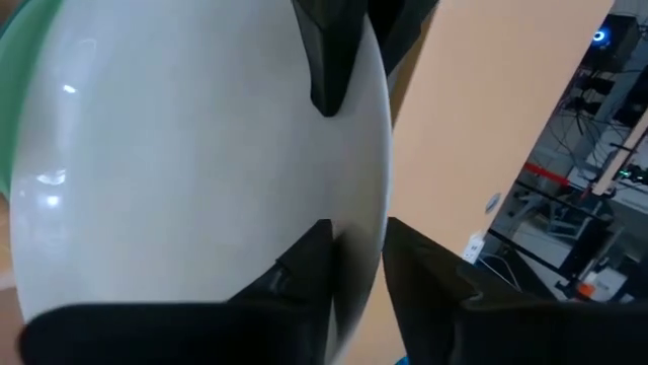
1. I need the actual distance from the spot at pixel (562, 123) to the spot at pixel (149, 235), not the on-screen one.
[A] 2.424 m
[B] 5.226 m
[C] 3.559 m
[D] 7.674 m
C
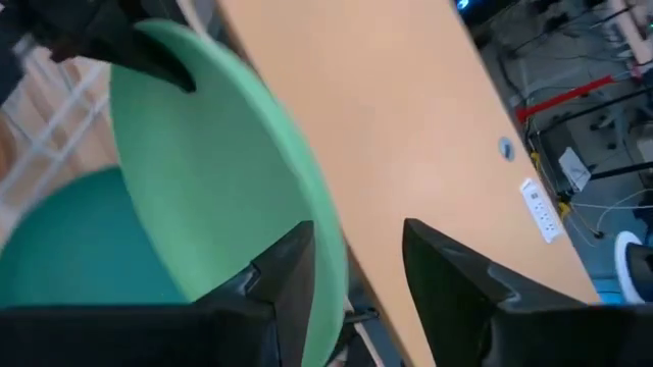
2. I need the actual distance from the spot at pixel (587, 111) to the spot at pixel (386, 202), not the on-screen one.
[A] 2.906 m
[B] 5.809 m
A
